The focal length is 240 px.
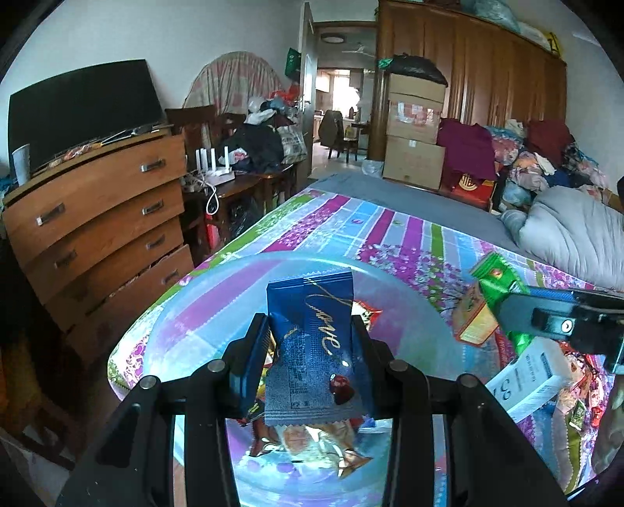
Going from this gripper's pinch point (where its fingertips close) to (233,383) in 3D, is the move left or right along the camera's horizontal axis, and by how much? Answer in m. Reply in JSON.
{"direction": "left", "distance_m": 0.026}

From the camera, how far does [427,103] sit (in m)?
1.319

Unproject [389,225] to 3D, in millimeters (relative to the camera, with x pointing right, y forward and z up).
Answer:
(270, 789, 119)

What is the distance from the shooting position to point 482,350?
1.226 feet

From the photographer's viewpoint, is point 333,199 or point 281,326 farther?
point 333,199

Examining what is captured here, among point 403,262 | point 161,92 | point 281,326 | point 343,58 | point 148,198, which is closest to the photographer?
point 281,326

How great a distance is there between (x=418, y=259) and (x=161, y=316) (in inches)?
24.56

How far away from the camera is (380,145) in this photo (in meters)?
1.760

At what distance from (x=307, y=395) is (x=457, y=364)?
0.725 feet

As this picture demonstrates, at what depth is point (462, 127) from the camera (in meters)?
1.367

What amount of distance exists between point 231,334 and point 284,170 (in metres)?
1.575

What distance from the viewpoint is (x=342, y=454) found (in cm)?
18.0

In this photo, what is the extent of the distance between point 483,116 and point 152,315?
2469 mm

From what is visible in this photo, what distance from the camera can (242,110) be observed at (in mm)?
1674

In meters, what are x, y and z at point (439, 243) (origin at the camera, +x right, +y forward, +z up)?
(0.430, 0.723, 0.057)

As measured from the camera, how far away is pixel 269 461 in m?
0.207

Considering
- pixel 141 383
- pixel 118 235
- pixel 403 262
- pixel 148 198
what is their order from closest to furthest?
1. pixel 141 383
2. pixel 403 262
3. pixel 118 235
4. pixel 148 198

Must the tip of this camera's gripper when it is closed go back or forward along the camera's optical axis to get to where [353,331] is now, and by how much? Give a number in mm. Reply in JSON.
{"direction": "back", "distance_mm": 24}

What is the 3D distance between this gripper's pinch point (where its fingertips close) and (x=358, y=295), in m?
0.248

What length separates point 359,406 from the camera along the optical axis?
0.087 metres

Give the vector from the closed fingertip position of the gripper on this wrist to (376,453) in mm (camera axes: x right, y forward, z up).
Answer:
(72, 62, -177)

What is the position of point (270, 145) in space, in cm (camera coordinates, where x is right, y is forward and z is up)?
(-30.7, 164.9, 86.9)

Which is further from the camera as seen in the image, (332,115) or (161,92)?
(332,115)

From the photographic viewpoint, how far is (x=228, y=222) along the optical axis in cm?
134.6

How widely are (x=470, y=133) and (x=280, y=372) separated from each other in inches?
77.92

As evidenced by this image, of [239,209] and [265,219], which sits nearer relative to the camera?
[265,219]
